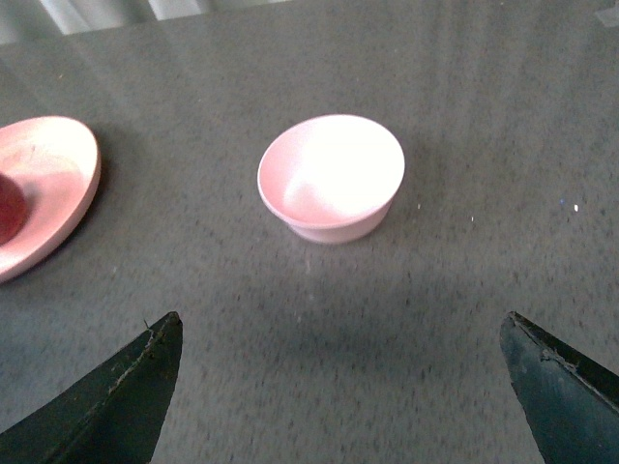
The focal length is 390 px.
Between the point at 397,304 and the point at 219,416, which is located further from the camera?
the point at 397,304

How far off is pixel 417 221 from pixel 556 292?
0.109 m

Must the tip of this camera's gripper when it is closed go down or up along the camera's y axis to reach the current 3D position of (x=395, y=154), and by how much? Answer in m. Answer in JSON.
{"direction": "up", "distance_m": 0.084}

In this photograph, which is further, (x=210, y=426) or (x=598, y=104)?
(x=598, y=104)

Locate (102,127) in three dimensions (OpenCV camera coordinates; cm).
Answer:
(-25.1, -13.3, 46.2)

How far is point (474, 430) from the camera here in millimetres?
227

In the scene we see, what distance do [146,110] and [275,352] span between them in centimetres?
34.9

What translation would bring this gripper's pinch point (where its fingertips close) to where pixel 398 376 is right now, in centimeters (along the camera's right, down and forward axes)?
(5.0, 6.9, 15.1)

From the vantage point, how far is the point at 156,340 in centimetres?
8.5

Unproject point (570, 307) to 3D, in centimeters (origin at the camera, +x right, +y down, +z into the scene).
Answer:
(17.5, 4.8, 25.6)

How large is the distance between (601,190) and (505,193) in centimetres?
7.1

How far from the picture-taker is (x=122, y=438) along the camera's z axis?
73mm

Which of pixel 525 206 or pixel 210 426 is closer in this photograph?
pixel 210 426

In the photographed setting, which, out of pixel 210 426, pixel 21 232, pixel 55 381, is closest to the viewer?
pixel 210 426

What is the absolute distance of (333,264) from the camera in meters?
0.304

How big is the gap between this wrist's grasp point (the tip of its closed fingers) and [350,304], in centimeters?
18.6

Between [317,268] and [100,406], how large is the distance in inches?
9.51

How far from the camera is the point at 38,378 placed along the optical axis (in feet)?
0.953

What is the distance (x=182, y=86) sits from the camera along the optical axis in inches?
18.94

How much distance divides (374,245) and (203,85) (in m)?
0.315

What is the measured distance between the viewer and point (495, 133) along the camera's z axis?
1.152 feet

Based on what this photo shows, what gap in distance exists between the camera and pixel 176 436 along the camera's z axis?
0.252 metres

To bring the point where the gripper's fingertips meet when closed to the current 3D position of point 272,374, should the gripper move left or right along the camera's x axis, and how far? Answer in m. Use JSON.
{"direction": "left", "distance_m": 0.034}

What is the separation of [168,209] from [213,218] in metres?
0.050

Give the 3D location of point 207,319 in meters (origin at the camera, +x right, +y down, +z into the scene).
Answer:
(-0.079, 0.064, 0.295)

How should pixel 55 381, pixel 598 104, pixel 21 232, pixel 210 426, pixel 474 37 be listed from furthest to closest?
pixel 474 37, pixel 21 232, pixel 598 104, pixel 55 381, pixel 210 426

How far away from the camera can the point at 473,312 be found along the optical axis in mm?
265
